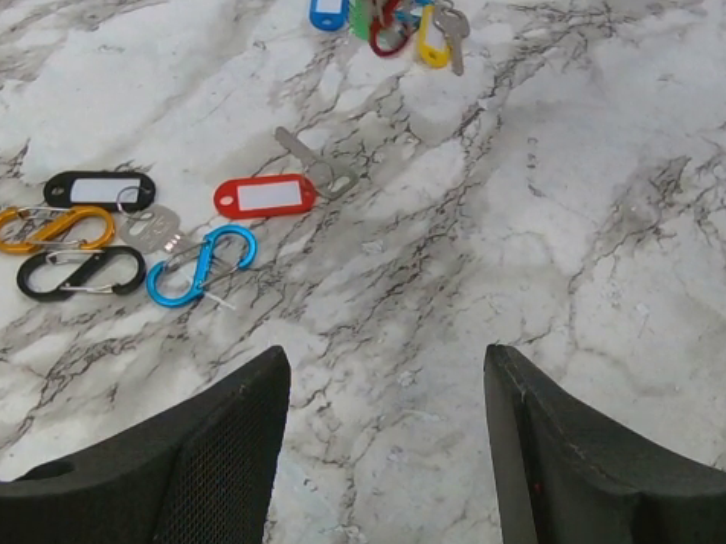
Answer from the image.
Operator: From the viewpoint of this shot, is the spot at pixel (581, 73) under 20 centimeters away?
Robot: no
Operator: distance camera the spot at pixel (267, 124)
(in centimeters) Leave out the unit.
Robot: 32.4
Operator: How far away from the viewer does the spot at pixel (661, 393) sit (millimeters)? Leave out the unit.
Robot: 273
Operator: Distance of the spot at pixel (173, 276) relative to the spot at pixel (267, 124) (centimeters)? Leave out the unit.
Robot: 10.0
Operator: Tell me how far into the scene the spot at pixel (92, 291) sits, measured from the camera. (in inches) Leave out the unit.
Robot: 10.5
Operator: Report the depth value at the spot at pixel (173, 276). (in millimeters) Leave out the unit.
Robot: 276
